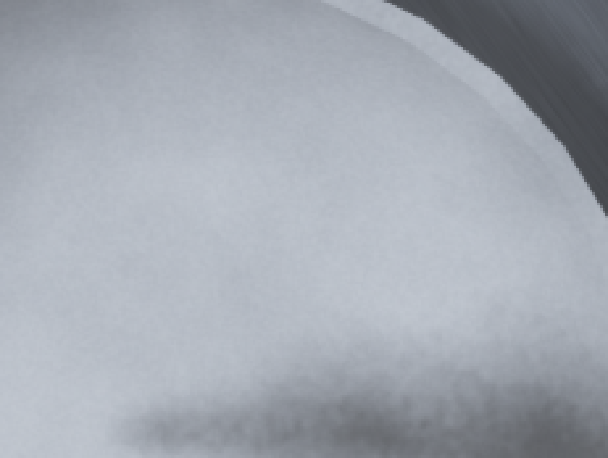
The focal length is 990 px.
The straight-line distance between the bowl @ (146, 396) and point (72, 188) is 37 mm.
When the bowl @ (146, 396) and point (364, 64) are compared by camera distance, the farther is the bowl @ (146, 396).
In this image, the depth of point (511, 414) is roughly 158 mm.
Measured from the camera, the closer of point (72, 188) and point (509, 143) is point (509, 143).
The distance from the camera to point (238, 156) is 154 mm.
